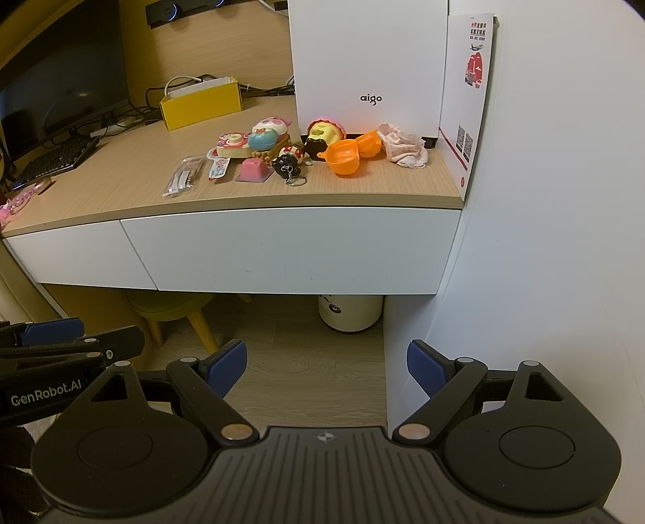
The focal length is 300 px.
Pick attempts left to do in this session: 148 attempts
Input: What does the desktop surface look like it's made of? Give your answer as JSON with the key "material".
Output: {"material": "wood"}
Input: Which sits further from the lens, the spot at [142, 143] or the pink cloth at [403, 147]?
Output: the spot at [142, 143]
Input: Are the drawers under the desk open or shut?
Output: They are shut.
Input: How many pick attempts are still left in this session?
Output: 148 attempts
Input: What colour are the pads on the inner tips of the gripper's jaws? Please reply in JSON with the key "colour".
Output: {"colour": "blue"}
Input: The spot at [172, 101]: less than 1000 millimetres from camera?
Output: yes
